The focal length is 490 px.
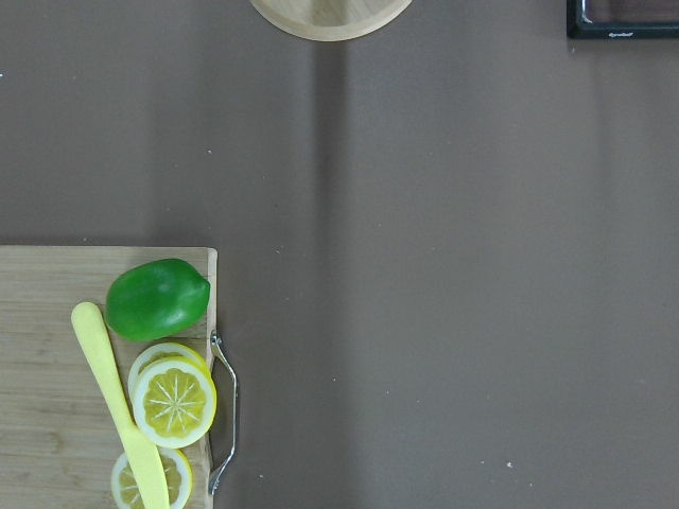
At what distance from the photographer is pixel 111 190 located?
373 mm

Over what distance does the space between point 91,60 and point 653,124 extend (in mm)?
416

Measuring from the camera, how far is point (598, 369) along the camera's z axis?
33.9 centimetres

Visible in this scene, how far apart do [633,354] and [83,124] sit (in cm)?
43.6

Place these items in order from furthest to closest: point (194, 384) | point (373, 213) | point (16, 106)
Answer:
point (16, 106)
point (373, 213)
point (194, 384)

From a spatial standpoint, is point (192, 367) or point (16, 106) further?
point (16, 106)

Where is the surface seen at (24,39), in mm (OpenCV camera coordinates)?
(-248, -167, 383)

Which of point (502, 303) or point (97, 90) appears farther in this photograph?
point (97, 90)

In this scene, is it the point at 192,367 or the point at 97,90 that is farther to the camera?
the point at 97,90

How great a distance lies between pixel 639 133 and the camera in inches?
13.46

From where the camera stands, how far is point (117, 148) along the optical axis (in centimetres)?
37.3

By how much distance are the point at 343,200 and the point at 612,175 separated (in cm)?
19.0

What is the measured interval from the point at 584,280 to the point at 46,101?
1.387 ft

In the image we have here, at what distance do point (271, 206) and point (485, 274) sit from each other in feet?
0.53

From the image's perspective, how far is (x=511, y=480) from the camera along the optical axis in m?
0.34

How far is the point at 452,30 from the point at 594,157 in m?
0.14

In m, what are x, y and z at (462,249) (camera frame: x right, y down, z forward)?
(0.086, -0.002, 0.350)

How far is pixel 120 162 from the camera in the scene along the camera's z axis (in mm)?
373

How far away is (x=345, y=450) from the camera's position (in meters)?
0.35

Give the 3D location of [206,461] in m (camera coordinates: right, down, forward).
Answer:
(-0.096, 0.149, 0.348)

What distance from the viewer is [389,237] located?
35.4 cm

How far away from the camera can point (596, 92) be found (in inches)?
13.59

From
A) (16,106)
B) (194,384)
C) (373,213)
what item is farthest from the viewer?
(16,106)
